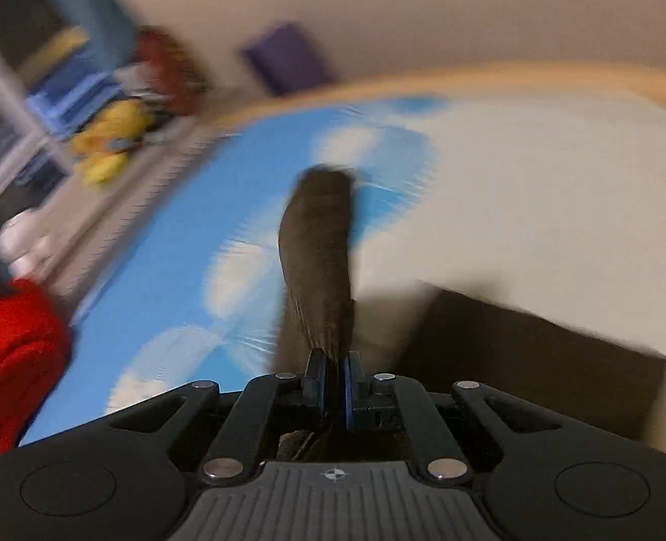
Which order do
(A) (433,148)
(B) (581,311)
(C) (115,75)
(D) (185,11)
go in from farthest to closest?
1. (C) (115,75)
2. (D) (185,11)
3. (A) (433,148)
4. (B) (581,311)

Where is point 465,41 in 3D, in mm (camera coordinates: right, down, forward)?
(351, -611, 845)

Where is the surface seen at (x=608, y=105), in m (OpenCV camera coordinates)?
(0.353, -0.212, 0.361)

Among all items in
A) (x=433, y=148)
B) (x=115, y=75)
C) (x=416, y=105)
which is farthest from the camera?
(x=115, y=75)

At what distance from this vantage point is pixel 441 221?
41.1 centimetres

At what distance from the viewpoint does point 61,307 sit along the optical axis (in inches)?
39.31

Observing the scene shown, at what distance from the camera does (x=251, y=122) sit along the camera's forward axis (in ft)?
3.610

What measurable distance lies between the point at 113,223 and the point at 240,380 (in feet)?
3.460

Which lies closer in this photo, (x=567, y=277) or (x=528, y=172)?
(x=567, y=277)

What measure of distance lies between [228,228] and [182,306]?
0.579 feet

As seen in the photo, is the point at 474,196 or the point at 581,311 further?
the point at 474,196

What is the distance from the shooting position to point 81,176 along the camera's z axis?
66.29 inches

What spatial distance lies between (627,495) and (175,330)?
0.617 metres

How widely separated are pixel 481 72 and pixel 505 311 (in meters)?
0.417

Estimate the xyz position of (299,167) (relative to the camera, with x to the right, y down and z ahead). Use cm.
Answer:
(-6.3, -19.5, 70.4)

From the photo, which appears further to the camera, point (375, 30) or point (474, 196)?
point (375, 30)

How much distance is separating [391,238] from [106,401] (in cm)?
55.0

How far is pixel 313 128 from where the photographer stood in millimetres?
795

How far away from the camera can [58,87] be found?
5.052 feet

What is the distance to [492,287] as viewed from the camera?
324 millimetres

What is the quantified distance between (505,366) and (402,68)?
105.4 centimetres

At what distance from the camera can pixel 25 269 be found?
1.034m

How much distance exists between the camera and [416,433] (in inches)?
2.70
